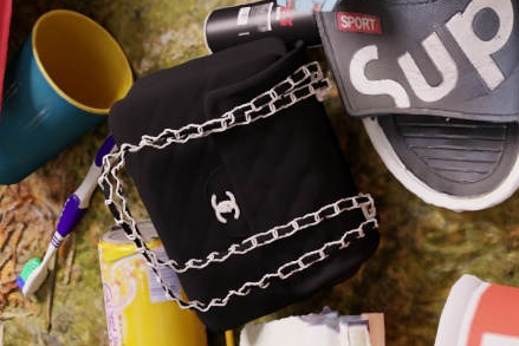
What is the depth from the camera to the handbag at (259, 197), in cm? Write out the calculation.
Edges: (201, 56), (296, 303)
Real size across the line of sight ~ 15.1 cm
Size in pixels = sqrt((296 - 201)**2 + (303 - 56)**2) = 265 px
Focal length ~ 1080 px
Depth = focal length * real size / size in pixels = 1080 * 15.1 / 265 = 61.5 cm
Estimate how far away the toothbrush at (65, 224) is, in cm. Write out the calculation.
Edges: (114, 144), (21, 290)
Real size across the line of sight ~ 12.6 cm
Size in pixels = sqrt((114 - 21)**2 + (290 - 144)**2) = 173 px
Depth = focal length * real size / size in pixels = 1080 * 12.6 / 173 = 78.7 cm
